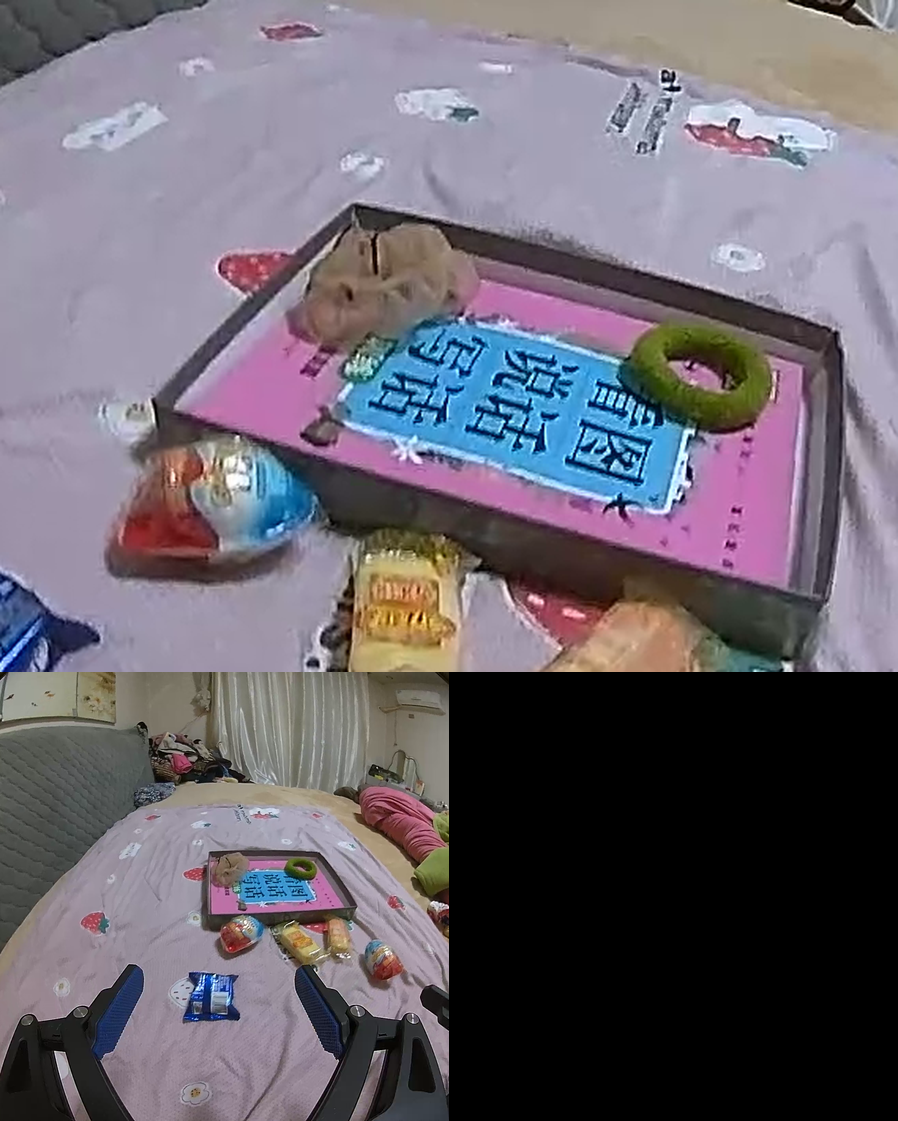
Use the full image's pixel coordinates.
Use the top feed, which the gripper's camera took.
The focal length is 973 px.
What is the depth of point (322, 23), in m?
0.962
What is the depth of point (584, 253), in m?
0.606
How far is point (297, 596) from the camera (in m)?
0.386
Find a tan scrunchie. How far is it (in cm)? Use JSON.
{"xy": [382, 282], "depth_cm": 51.5}
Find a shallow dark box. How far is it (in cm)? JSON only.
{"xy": [818, 463], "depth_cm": 47.0}
